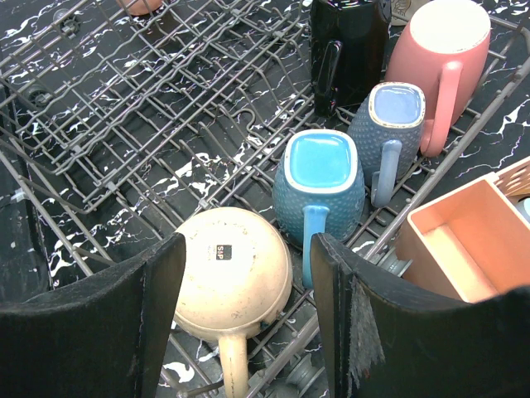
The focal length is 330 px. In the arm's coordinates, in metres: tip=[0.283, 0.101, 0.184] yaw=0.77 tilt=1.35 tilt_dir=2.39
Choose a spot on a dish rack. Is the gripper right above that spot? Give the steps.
Dish rack: pixel (155, 119)
Spot straight below the gripper: (272, 279)
Offset right in the image: about -0.160 m
Offset up in the image: about 0.233 m
Image right, in the arm's axes = (cos(yaw), sin(yaw)) = (cos(0.77), sin(0.77)) = (0.718, 0.696)
Image up, in the arm's axes = (-sin(yaw), cos(yaw)) = (-0.696, 0.718)
Move = offset right * image right + offset up * image up = -0.160 * (0.718, 0.696) + 0.233 * (-0.696, 0.718) = (-0.277, 0.056) m
Goal = tip + move = (0.283, 0.101) + (-0.277, 0.056) = (0.006, 0.157) m
Length of the move = sqrt((-0.277)^2 + 0.056^2) = 0.283 m
Lined up (within 0.02 m)? 0.283 >= 0.02, so no
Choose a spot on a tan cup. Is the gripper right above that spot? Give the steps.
Tan cup: pixel (238, 274)
Spot straight below the gripper: (272, 279)
Offset right in the image: about -0.021 m
Offset up in the image: about 0.002 m
Image right, in the arm's axes = (cos(yaw), sin(yaw)) = (cos(0.77), sin(0.77)) = (0.718, 0.696)
Image up, in the arm's axes = (-sin(yaw), cos(yaw)) = (-0.696, 0.718)
Move = offset right * image right + offset up * image up = -0.021 * (0.718, 0.696) + 0.002 * (-0.696, 0.718) = (-0.016, -0.013) m
Goal = tip + move = (0.283, 0.101) + (-0.016, -0.013) = (0.267, 0.088) m
Length of the move = sqrt((-0.016)^2 + (-0.013)^2) = 0.021 m
Lined up (within 0.02 m)? 0.021 >= 0.02, so no
